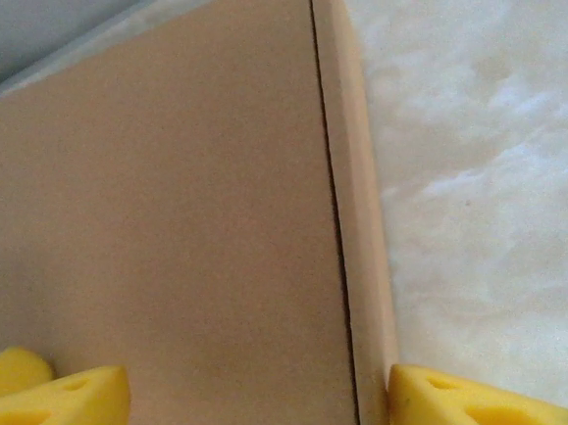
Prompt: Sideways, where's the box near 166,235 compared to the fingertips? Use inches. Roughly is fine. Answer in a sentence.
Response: My estimate is 1 in to the left.

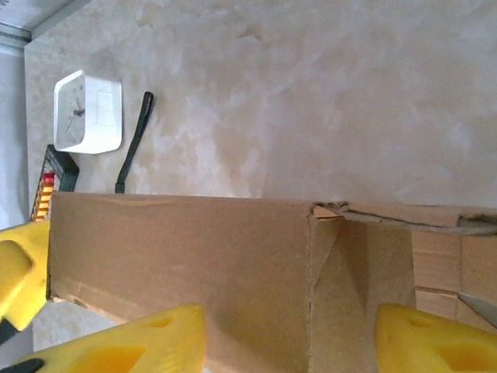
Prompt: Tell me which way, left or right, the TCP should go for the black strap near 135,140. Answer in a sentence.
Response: I'd say left.

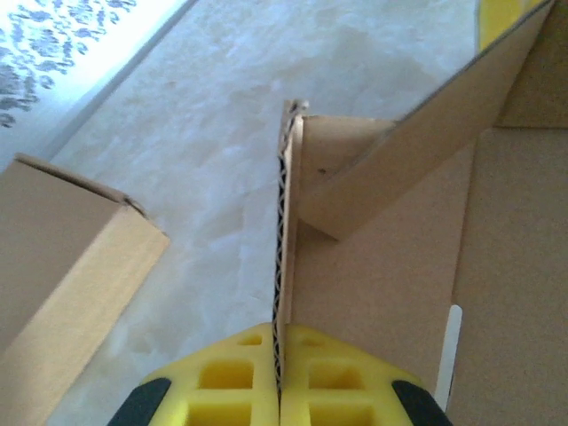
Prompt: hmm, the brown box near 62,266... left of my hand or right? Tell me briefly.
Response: Left, that's it.

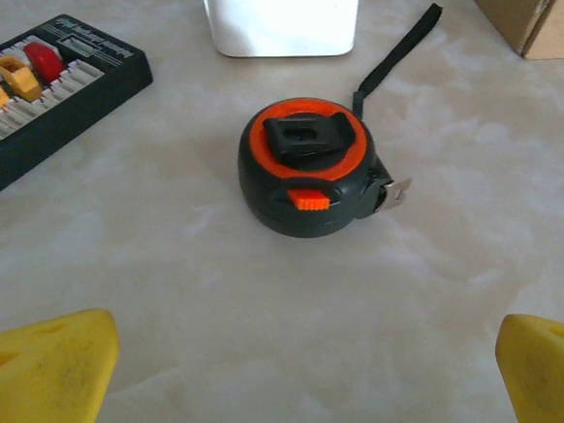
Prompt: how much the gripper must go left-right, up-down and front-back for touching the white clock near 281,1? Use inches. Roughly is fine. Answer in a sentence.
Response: It needs 1 in to the left, 3 in up and 6 in forward.

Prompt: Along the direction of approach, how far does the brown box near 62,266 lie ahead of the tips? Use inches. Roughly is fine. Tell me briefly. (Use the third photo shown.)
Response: Something like 4 in.

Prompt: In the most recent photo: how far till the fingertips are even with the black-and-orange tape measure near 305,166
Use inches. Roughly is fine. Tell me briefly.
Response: Around 2 in to go.

